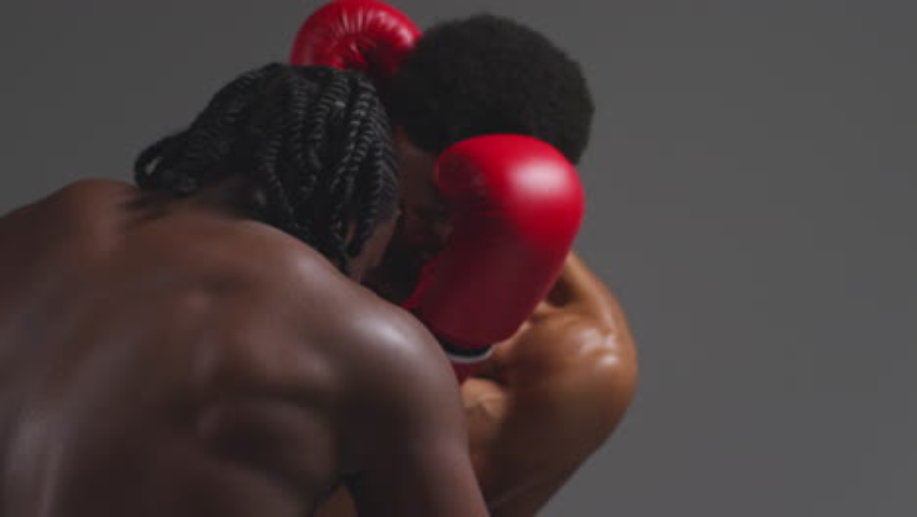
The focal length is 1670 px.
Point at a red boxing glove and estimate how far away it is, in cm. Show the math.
Position in the image: (496, 241)
Endpoints: (459, 380), (531, 138)
Size in pixels = √((531 − 459)² + (380 − 138)²) = 252 px
Real size ≈ 25.0 cm
Depth = focal length × real size / size in pixels = 1670 × 25.0 / 252 = 165.7 cm
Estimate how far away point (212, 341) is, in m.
1.308
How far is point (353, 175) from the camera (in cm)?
142.7
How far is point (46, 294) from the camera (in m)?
1.341
